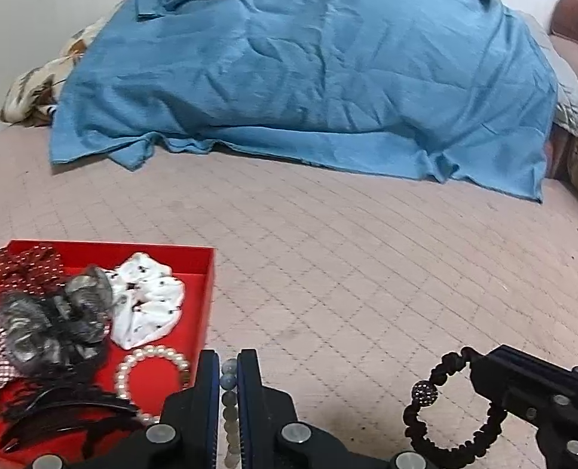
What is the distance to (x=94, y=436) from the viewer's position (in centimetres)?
19.6

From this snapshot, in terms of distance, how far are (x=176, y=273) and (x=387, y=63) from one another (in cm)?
48.6

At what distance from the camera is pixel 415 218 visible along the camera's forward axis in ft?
1.616

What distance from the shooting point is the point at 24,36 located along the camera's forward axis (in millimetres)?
763

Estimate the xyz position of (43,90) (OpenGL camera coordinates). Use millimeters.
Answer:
(-500, 322, -606)

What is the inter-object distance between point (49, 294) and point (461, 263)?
1.479ft

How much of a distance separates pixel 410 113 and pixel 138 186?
0.465m

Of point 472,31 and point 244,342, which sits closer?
point 244,342

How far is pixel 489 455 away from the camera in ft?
0.729

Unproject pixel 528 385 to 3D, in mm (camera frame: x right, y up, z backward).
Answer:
(99, -56, -116)

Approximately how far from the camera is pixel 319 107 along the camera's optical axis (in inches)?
23.49

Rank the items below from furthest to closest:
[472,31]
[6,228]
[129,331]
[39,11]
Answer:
[39,11], [472,31], [6,228], [129,331]

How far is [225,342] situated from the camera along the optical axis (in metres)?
0.300

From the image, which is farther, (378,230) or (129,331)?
(378,230)

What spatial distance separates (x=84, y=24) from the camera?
0.776m

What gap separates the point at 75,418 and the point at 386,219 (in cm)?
42.2

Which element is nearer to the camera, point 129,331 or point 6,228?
point 129,331

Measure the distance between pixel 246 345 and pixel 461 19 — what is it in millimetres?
698

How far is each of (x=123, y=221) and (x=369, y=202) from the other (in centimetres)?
33.3

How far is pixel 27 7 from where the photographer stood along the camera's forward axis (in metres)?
0.711

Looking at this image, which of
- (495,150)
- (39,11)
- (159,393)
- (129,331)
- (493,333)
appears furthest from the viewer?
(39,11)

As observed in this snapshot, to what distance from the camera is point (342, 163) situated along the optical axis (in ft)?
1.975

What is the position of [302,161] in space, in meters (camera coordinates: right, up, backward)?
(0.024, 0.121, -0.602)
